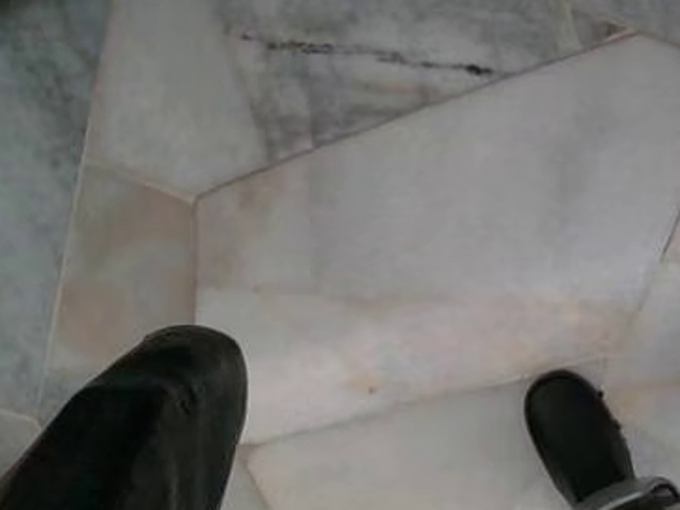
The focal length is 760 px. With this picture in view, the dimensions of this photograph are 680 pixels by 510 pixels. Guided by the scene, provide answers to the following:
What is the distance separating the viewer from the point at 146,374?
3.17 inches

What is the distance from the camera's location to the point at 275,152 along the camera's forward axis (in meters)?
0.685

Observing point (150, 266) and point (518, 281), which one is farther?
point (150, 266)

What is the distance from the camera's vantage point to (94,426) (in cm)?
7.1

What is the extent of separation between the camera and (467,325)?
2.109 ft

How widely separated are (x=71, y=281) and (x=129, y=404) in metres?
0.691

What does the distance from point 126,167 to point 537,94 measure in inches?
14.47

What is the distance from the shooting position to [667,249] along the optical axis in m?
0.605

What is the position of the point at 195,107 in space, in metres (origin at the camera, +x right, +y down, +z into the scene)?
(-0.125, -0.128, 0.701)

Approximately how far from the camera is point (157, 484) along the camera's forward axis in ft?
0.238

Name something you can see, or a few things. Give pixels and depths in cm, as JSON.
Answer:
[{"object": "floor", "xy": [430, 219], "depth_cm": 65.2}]

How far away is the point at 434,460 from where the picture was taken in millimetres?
647

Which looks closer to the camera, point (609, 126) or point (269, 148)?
point (609, 126)

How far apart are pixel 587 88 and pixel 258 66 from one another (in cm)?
28.2

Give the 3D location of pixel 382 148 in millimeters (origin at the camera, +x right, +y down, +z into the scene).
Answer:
(37, -90, 662)

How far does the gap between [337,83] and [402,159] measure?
0.087 m

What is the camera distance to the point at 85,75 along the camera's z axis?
0.725 m
